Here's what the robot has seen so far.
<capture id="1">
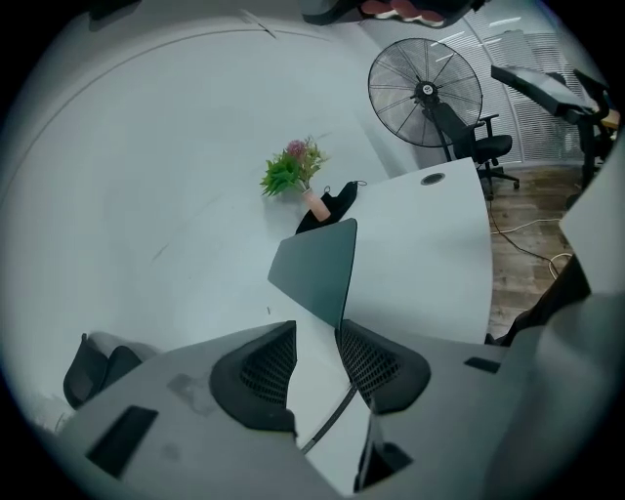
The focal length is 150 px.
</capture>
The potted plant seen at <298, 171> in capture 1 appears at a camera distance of 47.6 centimetres.
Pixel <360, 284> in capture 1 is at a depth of 21.6 centimetres.
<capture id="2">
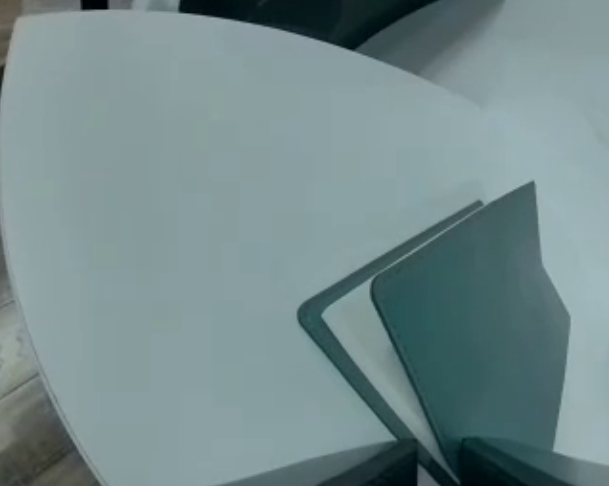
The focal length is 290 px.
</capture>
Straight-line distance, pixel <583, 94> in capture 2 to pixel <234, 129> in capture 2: 50.9 centimetres.
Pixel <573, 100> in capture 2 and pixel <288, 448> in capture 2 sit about 56.5 centimetres from each other.
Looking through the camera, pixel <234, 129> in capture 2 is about 14.1 centimetres away.
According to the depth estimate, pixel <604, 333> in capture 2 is 26.2 centimetres from the camera.
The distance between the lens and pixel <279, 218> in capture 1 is 57.0 centimetres.
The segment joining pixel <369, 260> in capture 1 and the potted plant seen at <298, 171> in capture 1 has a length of 40.3 centimetres.
